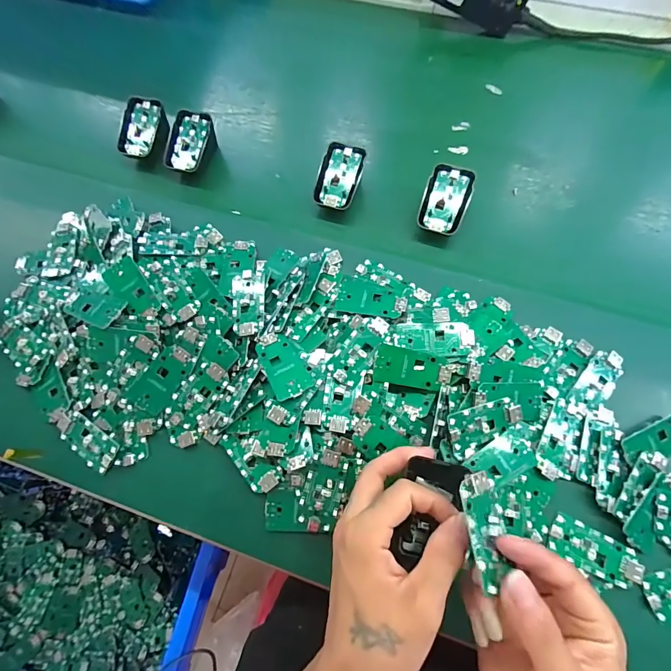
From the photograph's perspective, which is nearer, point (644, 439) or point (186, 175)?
point (644, 439)

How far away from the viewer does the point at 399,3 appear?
0.557 m

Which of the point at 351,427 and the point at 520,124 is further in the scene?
the point at 520,124

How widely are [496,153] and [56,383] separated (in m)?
0.520

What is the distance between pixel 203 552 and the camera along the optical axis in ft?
1.730

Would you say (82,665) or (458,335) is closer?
(458,335)

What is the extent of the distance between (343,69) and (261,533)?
0.563 meters

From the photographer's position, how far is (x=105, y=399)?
1.143 ft

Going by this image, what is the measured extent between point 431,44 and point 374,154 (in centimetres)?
21.2

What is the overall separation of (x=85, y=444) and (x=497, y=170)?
50.3 cm

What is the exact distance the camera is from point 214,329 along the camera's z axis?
0.355 metres

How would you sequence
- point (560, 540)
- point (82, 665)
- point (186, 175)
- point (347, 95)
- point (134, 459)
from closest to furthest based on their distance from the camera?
point (560, 540)
point (134, 459)
point (186, 175)
point (347, 95)
point (82, 665)

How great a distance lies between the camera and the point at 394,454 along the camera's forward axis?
0.923 ft

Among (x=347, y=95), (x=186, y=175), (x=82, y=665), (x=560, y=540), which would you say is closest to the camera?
(x=560, y=540)

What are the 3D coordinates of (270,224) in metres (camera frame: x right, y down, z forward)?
(-0.070, -0.120, 0.422)

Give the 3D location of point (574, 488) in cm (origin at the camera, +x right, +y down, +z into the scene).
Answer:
(19.3, 12.3, 31.3)

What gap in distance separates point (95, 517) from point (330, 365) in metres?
0.581

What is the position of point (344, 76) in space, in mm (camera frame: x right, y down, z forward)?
(12, -345, 517)

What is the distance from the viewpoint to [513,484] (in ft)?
1.006

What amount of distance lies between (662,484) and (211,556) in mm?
516

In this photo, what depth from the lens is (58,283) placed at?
38.9 centimetres

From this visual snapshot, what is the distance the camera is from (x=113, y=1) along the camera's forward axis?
593mm

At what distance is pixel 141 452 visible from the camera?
341mm
